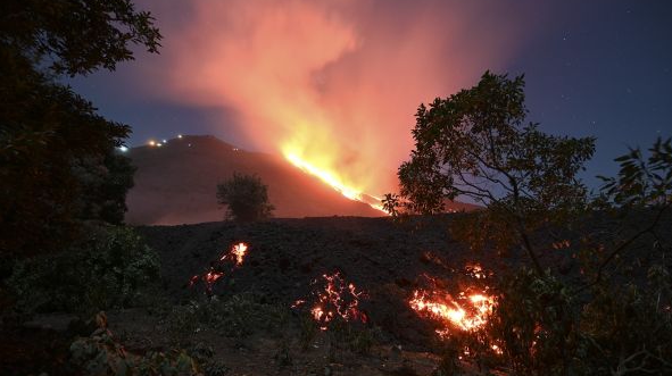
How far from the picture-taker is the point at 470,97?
1037 cm

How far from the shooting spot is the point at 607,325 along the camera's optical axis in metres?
7.76

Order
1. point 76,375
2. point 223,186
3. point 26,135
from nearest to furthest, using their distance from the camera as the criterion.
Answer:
point 26,135, point 76,375, point 223,186

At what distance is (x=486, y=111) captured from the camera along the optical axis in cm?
1084

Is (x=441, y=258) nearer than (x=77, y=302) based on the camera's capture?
No

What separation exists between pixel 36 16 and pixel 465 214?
10.9 meters

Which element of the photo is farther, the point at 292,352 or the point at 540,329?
the point at 292,352

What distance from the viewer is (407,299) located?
56.1 ft

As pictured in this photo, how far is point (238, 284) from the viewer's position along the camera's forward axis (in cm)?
1809

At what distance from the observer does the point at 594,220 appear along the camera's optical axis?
2488cm

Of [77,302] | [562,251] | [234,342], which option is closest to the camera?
[234,342]

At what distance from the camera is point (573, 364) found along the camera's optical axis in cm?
692

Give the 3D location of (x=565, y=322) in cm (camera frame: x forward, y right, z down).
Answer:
(673, 392, 229)

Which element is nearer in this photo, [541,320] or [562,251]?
[541,320]

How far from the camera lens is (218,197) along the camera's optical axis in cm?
4475

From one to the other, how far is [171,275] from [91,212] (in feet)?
39.3

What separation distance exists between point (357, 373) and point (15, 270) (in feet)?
47.6

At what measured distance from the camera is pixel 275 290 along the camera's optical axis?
17417mm

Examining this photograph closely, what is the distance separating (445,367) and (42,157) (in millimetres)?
8573

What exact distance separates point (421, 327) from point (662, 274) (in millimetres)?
9467

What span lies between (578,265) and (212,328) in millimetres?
17723

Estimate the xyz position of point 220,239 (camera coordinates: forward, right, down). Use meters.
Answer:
(23.12, -6.84, 3.03)

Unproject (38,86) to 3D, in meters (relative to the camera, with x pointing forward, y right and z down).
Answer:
(6.71, -5.09, -1.73)
